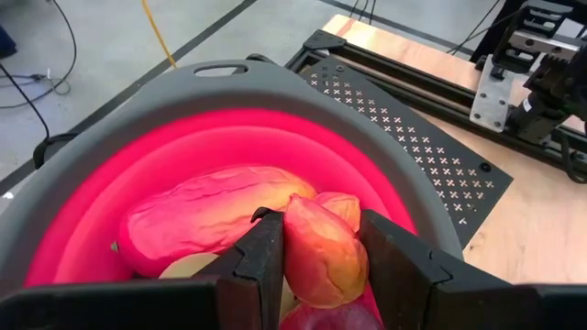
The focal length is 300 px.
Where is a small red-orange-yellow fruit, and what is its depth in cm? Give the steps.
Position in the image: (326, 262)
Edges: (326, 209), (326, 307)
Span in the image = 307 - 209 = 98 px
Real span ≈ 2.9 cm
Distance from the camera = focal length * real span / span in the image = 300 * 2.9 / 98 = 8.9 cm
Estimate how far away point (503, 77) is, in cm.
50.0
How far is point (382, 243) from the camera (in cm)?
8.5
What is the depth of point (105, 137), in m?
0.155
